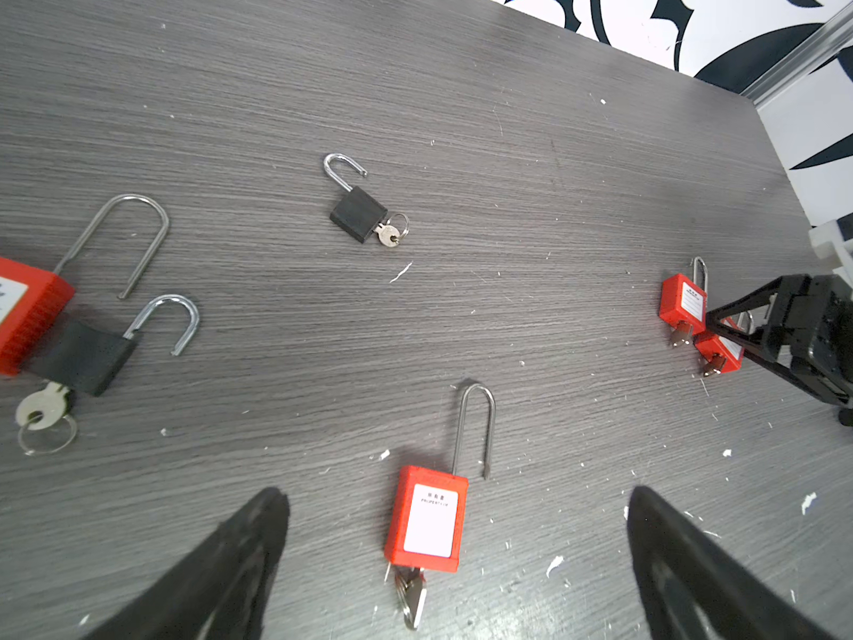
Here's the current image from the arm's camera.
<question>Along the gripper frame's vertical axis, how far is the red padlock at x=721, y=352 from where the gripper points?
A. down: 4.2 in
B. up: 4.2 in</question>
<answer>A.</answer>
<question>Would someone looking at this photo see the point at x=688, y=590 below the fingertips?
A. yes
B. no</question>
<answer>A.</answer>
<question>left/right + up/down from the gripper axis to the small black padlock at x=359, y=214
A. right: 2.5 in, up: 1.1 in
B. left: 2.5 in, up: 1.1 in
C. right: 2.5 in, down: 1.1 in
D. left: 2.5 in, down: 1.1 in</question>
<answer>B.</answer>
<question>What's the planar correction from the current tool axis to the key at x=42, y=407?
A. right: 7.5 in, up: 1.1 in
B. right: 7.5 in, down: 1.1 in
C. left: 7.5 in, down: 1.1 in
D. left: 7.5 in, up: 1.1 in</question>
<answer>C.</answer>
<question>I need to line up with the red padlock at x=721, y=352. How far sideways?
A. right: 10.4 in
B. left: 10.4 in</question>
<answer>A.</answer>
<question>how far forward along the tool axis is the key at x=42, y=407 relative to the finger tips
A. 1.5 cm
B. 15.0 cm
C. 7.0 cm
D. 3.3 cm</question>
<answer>C.</answer>
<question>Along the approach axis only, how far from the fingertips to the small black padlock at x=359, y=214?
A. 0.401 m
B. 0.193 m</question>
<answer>B.</answer>
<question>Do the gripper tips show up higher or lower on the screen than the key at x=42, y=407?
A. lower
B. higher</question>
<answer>A.</answer>
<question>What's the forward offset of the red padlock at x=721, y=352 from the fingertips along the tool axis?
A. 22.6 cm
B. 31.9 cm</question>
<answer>A.</answer>
